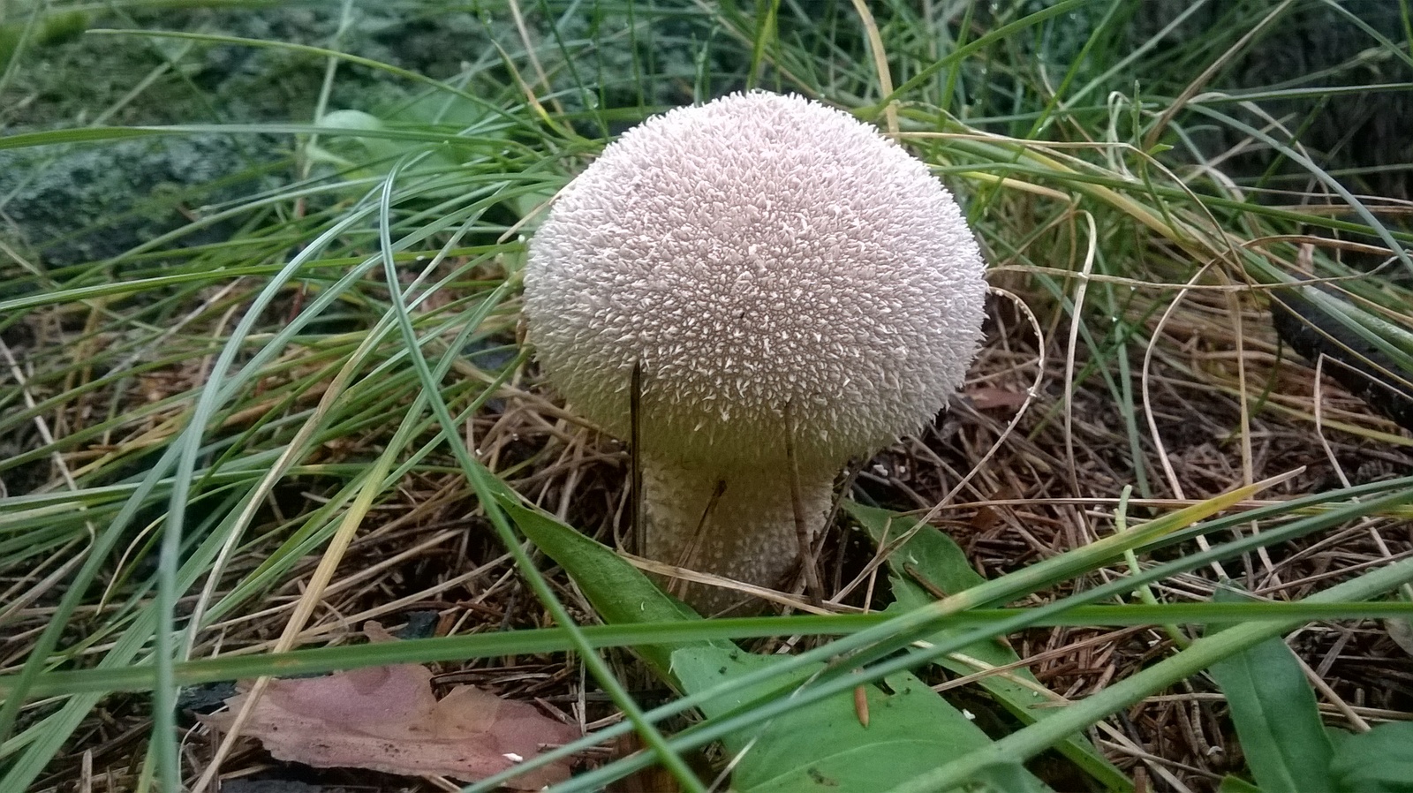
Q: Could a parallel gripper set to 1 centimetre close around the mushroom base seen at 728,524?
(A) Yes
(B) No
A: B
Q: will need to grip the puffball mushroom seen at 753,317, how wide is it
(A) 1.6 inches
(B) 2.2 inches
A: B
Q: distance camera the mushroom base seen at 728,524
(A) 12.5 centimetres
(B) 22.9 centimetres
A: A
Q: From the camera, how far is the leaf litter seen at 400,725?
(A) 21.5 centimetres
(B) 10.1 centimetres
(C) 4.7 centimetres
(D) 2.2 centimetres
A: B
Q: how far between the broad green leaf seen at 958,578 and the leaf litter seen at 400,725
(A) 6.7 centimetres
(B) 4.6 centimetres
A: A
